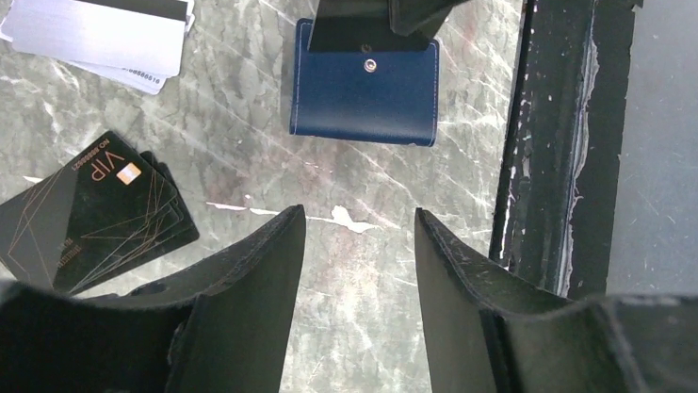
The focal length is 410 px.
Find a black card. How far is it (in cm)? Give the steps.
Position in the image: (53, 232)
Opposite edges: (52, 175), (106, 256)
Span in pixels = sqrt((106 - 52)^2 + (256 - 175)^2) = 97 px
Real span ≈ 5.5 cm
Depth = focal length * real span / span in pixels = 410 * 5.5 / 97 = 23.2 cm
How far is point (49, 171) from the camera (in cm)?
23.4
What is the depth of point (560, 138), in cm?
35.5
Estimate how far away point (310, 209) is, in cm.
28.4
